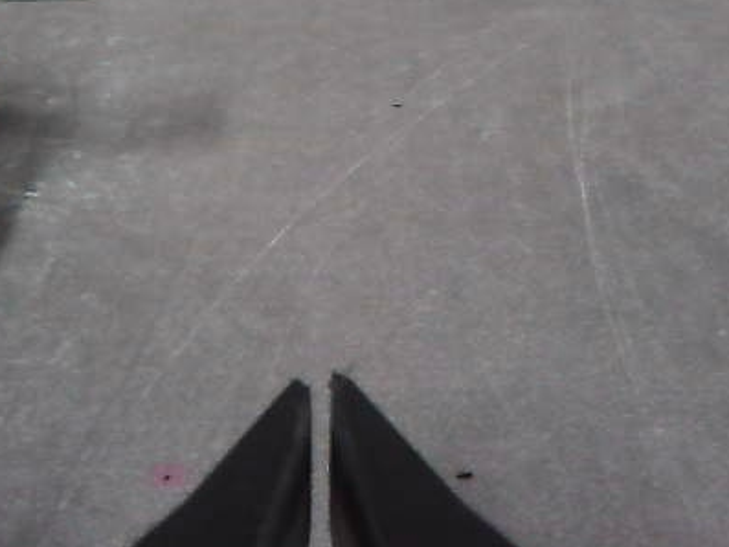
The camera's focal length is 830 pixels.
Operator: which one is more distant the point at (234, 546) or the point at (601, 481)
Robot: point at (601, 481)
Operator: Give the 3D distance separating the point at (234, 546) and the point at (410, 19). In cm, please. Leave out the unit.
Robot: 51.2
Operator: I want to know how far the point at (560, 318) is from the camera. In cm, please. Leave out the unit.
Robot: 31.7
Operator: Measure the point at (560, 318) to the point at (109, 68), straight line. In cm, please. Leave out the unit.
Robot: 30.6
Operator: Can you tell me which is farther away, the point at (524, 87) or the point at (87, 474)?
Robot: point at (524, 87)
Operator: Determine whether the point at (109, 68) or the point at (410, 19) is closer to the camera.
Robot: point at (109, 68)
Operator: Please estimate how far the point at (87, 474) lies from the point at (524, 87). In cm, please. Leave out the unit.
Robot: 32.7
